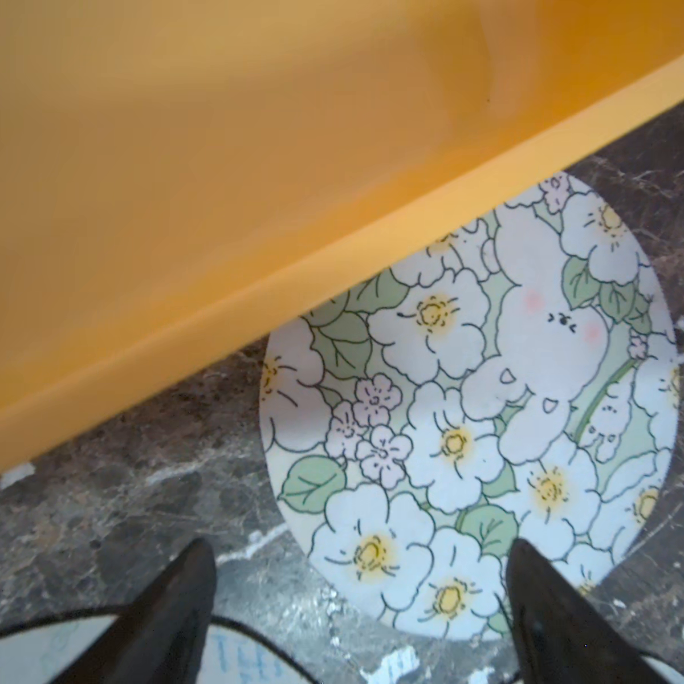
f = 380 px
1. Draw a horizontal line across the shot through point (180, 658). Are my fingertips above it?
yes
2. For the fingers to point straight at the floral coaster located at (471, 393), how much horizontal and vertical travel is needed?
1.7 inches to the right; 0.1 inches up
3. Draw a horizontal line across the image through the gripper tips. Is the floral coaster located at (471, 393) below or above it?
above
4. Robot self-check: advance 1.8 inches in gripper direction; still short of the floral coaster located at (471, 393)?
yes
